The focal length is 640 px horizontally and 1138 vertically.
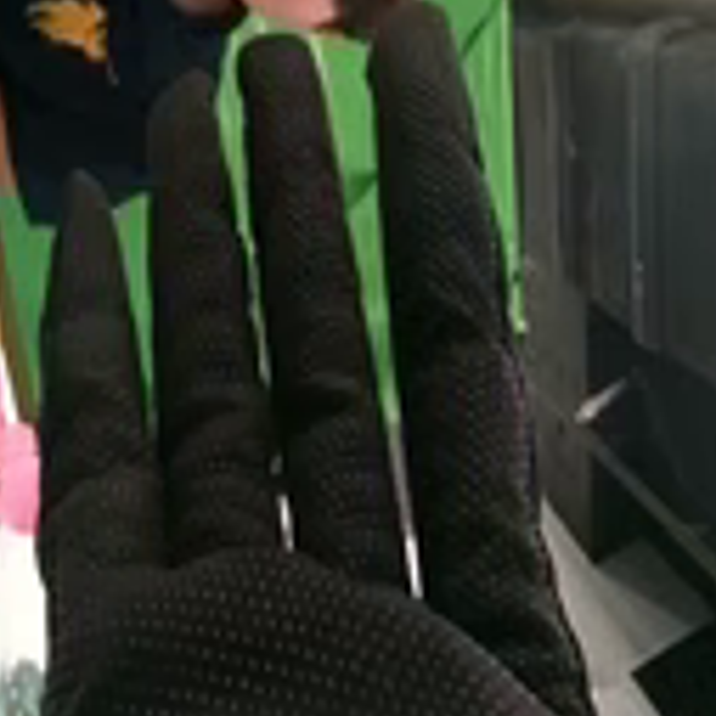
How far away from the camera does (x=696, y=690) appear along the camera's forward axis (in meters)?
2.25

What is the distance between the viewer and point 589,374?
2576mm

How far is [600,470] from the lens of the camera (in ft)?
8.60

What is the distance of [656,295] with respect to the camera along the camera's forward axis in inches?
84.82

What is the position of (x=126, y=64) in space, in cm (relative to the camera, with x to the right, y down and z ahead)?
(-20.9, -14.9, 54.6)

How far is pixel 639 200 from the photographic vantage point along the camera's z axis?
215.3 cm

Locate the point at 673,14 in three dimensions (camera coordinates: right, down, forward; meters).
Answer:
(0.927, -0.578, 1.997)

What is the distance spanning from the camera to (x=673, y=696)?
7.450 feet

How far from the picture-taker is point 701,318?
2025mm

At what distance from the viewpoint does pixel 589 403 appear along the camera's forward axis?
8.536 feet

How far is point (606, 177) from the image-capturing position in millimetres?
2268
